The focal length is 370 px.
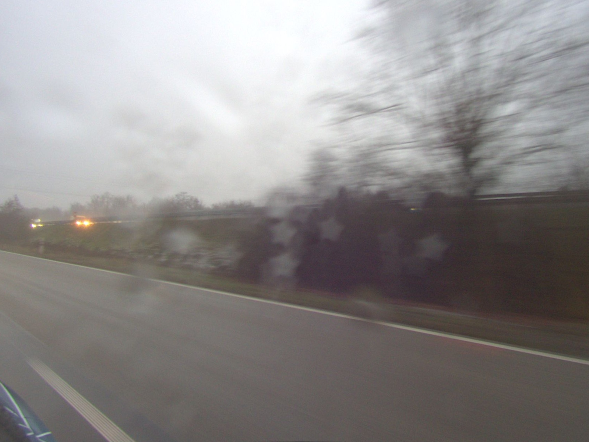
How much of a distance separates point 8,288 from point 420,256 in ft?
35.3

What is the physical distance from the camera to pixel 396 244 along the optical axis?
1089 cm

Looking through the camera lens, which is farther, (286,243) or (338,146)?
(338,146)

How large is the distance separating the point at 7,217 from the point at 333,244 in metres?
73.4

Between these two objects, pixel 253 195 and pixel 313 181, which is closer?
pixel 253 195

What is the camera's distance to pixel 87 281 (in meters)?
10.8

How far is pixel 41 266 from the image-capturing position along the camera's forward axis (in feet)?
50.5

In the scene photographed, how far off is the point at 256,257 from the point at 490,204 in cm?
816

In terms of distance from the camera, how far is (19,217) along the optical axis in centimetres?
6585

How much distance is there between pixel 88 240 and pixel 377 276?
4274 centimetres

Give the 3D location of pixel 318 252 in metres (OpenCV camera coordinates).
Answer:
(0.88, 1.09, 13.33)

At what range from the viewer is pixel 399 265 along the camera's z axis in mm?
10225

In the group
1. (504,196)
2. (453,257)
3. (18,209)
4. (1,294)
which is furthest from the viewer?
(18,209)

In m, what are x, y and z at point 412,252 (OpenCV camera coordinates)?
(3.31, 0.86, 10.20)

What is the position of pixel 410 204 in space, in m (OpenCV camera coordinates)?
(4.23, -0.59, 13.25)

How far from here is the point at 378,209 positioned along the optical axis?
37.8 ft

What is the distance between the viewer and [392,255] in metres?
10.6

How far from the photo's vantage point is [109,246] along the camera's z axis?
130 feet

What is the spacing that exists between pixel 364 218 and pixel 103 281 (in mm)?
7961

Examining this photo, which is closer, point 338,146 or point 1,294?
point 1,294

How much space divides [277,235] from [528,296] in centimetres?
824

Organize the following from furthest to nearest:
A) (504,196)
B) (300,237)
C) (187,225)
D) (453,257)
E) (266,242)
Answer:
(187,225), (300,237), (266,242), (453,257), (504,196)

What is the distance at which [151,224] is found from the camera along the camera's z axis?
38.5 m
